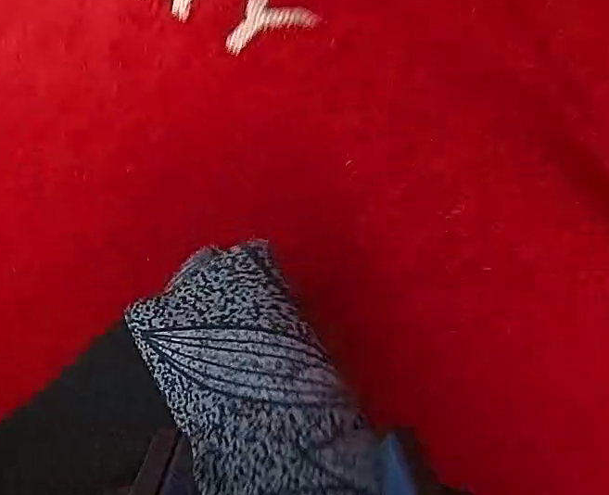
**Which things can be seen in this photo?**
A piece of patterned fabric, a large cloth with pale markings, and a dark area at the lower left are in view.

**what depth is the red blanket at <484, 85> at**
about 152 millimeters

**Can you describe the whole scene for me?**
A bright red cloth fills most of the view, with pale stitched-looking marks at the top edge. A speckled grey and dark blue piece of fabric with a leaf-like line design rises from the bottom, next to a dark area at the lower left. Some blurry dark and blue parts show along the bottom edge.

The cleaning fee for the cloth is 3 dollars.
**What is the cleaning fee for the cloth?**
The cleaning fee is 3 dollars.

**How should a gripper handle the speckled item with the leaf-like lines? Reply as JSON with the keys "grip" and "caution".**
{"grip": "pinch a fold of the material gently between the fingers", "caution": "avoid catching the cloth underneath and lift slowly"}

